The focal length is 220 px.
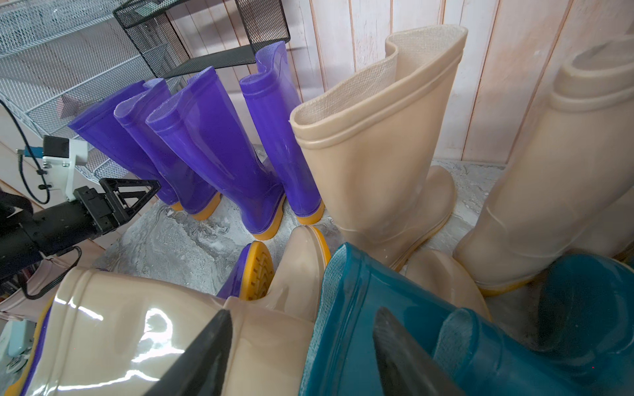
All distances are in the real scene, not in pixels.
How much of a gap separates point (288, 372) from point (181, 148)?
0.869ft

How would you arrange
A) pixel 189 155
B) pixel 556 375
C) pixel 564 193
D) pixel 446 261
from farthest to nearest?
pixel 189 155
pixel 446 261
pixel 564 193
pixel 556 375

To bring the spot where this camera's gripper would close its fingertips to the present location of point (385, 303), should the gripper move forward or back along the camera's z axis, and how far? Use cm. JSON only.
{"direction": "forward", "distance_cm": 5.2}

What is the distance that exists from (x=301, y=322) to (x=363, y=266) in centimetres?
7.8

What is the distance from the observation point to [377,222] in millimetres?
239

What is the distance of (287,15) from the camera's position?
17.91 inches

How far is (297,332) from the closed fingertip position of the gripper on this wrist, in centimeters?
9.2

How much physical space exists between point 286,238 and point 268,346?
289 millimetres

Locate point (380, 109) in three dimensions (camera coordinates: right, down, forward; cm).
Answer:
(5.2, -5.5, 15.0)

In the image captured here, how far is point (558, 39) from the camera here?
0.304 meters

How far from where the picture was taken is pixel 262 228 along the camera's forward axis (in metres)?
0.435

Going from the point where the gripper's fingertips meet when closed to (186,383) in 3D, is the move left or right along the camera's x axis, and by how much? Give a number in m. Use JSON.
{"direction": "left", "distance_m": 0.033}

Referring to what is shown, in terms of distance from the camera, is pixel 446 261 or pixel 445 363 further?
pixel 446 261

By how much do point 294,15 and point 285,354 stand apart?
1.743 ft

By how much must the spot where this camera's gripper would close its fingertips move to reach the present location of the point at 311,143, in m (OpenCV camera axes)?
(0.005, -0.085, 0.061)

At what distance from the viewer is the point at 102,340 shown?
0.192 m

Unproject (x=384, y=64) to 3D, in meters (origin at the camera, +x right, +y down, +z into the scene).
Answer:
(0.066, -0.101, 0.184)

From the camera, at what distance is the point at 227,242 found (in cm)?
48.3

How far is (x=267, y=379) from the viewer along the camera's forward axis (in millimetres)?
142

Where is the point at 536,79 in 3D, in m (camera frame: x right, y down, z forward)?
(0.357, -0.165, 0.339)

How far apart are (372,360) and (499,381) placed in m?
0.063

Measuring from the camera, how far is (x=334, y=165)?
169mm

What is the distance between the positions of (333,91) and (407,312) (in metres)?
0.160

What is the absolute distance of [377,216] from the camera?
231 mm

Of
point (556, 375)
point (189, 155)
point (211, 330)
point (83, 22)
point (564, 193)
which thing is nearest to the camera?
point (211, 330)

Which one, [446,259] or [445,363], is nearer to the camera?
[445,363]
